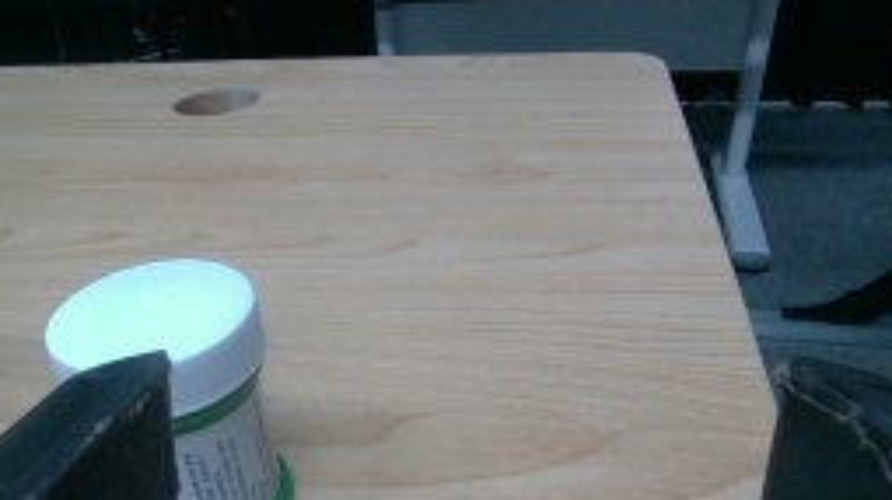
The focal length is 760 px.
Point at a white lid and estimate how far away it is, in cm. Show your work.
Pixel: (176, 305)
Endpoints: (55, 366), (255, 316)
Size in pixels = √((255 - 55)² + (366 - 316)²) = 206 px
Real size ≈ 3.7 cm
Distance from the camera = focal length · real size / size in pixels = 760 · 3.7 / 206 = 13.7 cm
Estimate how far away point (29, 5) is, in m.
1.59
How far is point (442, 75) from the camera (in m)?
0.45
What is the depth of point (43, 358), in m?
0.23
